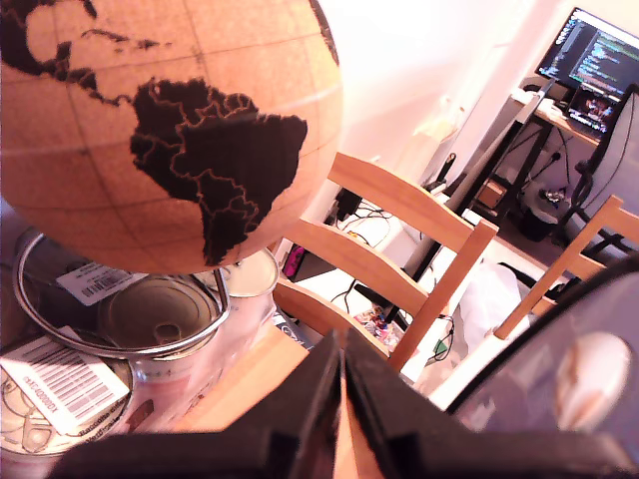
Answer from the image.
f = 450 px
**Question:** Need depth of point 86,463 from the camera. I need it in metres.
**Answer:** 0.054 m

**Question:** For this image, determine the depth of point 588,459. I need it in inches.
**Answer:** 2.0 in

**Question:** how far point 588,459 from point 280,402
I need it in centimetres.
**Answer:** 5.4 cm

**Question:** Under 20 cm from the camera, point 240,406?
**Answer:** No

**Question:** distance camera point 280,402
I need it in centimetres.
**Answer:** 8.9 cm

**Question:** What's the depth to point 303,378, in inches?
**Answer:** 3.9 in

